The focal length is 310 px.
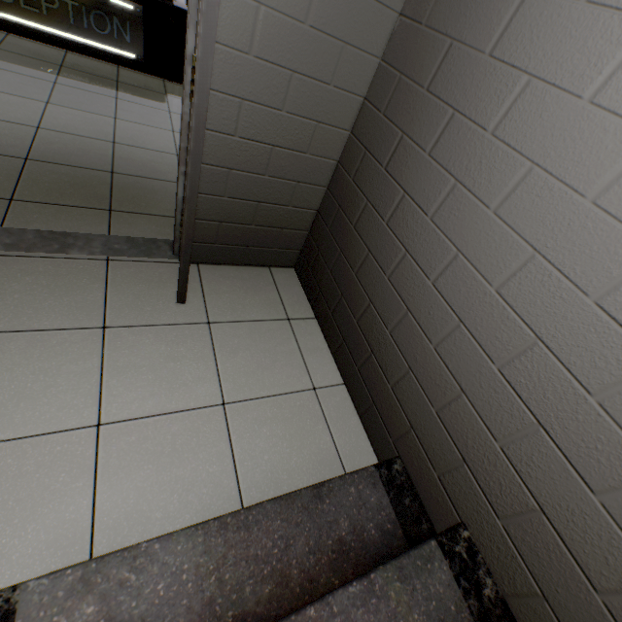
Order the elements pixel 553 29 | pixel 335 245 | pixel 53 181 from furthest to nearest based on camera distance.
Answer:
pixel 53 181 > pixel 335 245 > pixel 553 29

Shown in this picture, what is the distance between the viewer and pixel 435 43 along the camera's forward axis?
1.21 metres

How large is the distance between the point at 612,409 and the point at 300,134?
167 cm

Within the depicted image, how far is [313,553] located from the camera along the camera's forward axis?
42.6 inches

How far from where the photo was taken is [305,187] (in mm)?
1886

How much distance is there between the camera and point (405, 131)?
1362 mm

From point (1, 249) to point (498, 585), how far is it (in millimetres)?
2636

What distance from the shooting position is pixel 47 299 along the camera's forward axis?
153cm

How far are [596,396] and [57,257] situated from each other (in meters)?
2.38

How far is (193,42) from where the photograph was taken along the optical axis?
1273mm

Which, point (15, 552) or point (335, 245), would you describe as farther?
point (335, 245)

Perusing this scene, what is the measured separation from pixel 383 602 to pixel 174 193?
271 centimetres

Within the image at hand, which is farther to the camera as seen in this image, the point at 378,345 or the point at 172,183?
the point at 172,183

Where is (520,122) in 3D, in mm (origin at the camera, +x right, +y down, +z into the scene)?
(643, -578, 955)

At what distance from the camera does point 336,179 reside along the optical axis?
184cm

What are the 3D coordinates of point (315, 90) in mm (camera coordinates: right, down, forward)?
(21, -1061, 1499)

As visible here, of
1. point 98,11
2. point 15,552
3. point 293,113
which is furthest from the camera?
point 98,11

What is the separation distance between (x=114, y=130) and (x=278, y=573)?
3467 millimetres

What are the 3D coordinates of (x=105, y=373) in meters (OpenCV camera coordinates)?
(-0.93, 0.28, 1.40)

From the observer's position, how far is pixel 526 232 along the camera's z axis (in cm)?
95

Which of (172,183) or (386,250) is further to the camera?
(172,183)

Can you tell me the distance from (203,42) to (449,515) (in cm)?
187

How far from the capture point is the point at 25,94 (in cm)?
267
